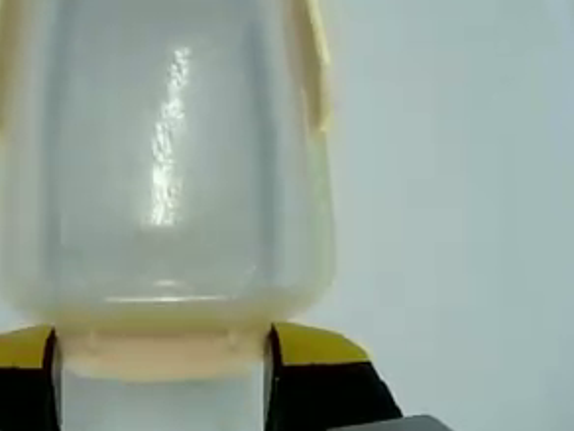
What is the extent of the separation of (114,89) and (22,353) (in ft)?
0.41

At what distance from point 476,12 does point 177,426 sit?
320 millimetres

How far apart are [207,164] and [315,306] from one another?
8.7 centimetres

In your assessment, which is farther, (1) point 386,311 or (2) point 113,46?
(1) point 386,311

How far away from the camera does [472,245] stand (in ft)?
0.78

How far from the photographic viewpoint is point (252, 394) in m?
0.19

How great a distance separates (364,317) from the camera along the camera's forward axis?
0.696 feet

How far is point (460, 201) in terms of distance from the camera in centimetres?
23.6

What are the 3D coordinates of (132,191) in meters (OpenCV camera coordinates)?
(-0.063, -0.009, 0.163)

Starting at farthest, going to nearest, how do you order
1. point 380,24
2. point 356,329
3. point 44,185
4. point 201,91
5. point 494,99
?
point 494,99 > point 380,24 > point 356,329 > point 201,91 > point 44,185

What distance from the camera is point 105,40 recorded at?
0.17 m

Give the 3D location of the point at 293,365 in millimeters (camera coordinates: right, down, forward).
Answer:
(4, 37, 101)

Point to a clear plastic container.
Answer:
(158, 119)

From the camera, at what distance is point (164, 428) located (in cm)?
18.0

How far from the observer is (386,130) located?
225mm

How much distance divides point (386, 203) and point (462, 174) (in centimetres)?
6.0

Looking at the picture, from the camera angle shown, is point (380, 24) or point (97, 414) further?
point (380, 24)

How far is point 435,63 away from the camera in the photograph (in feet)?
0.79
